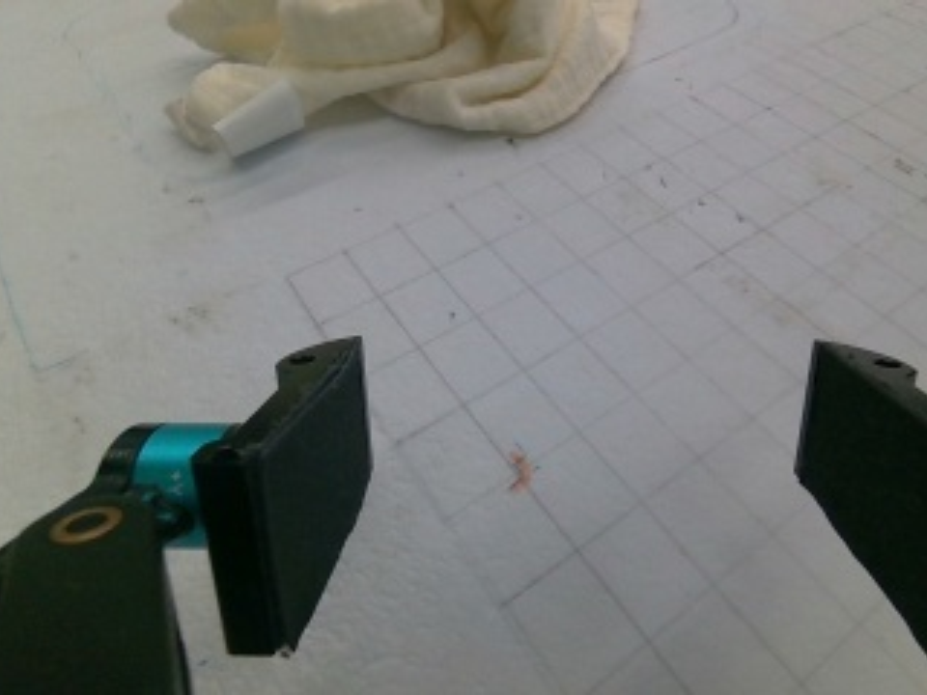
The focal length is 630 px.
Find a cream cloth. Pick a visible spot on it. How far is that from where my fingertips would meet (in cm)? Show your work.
Where the fingertips would meet: at (578, 389), depth: about 11.4 cm
Cream cloth: at (467, 65), depth: about 24.1 cm
Forward = object depth - fingertip depth = 24.1 - 11.4 = 12.7 cm
Right of the fingertips: about -3.1 cm
Down from the fingertips: about -11.6 cm
Straight-line distance = sqrt(forward^2 + right^2 + down^2) = sqrt(12.7^2 + (-3.1)^2 + (-11.6)^2) = 17.5 cm
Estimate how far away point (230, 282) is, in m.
0.19
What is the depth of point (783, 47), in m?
0.29
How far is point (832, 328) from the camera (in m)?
0.19
